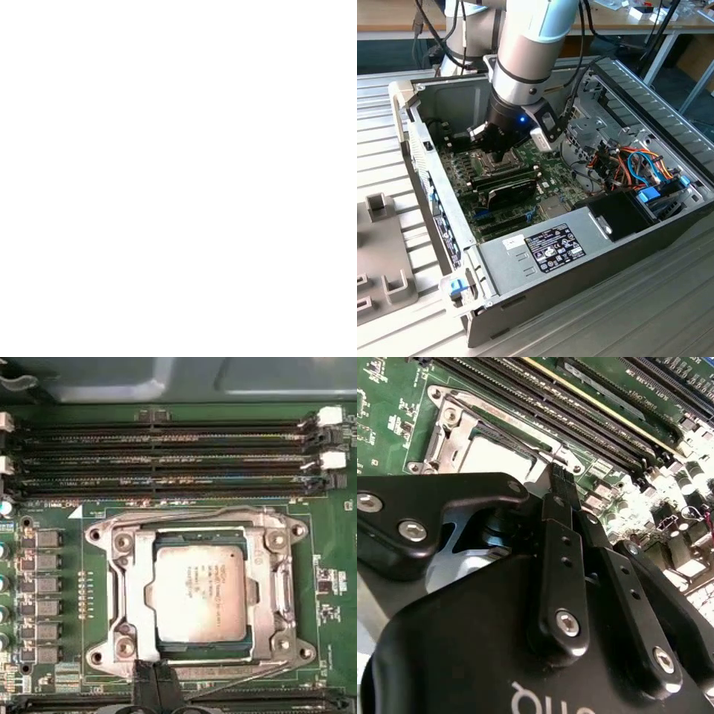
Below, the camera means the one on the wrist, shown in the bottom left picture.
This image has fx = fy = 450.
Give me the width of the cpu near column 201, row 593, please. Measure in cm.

Looks like 4.3 cm.

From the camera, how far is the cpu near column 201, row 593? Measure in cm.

About 20.3 cm.

